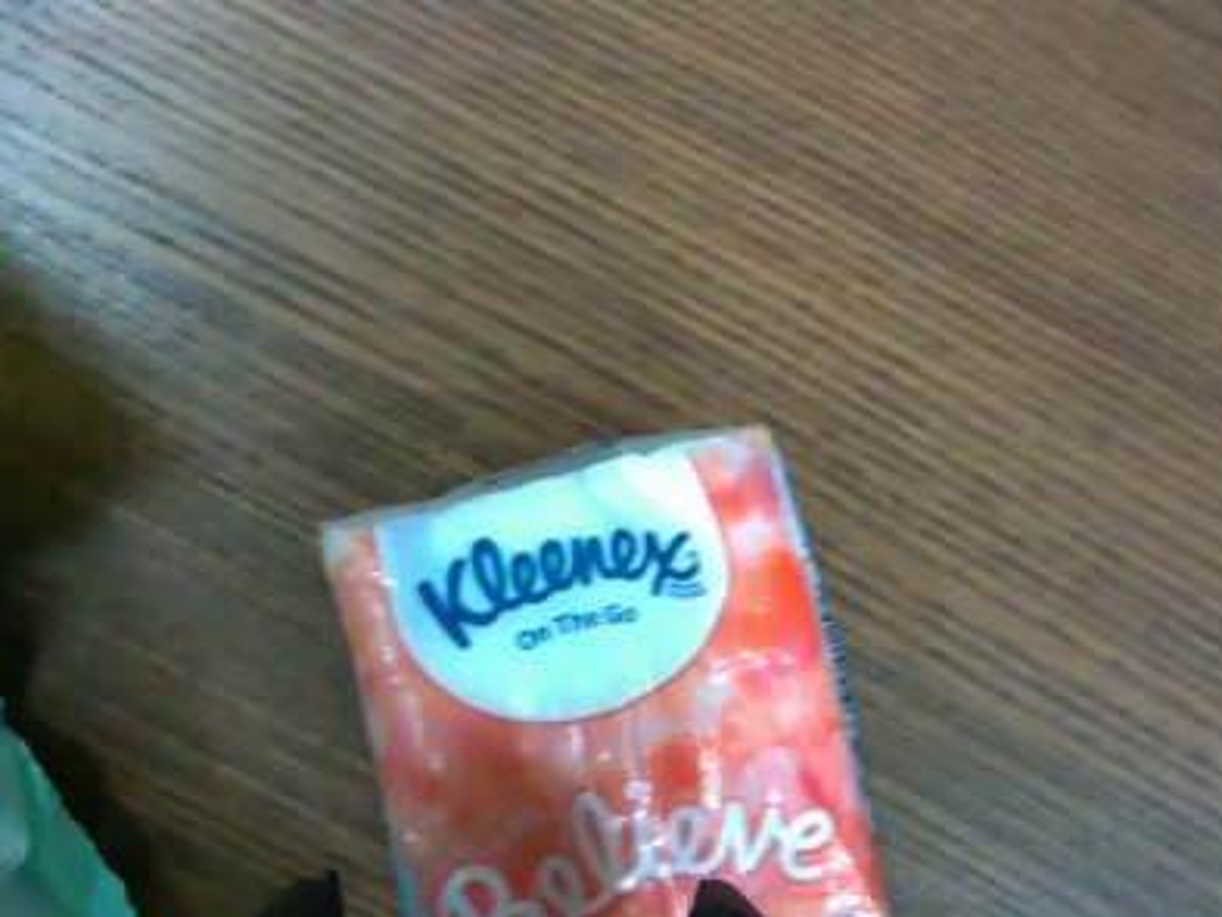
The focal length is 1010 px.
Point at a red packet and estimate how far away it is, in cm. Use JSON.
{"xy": [601, 672], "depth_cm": 10.5}
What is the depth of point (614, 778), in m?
0.106
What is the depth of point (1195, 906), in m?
0.139
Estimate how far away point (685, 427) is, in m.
0.139
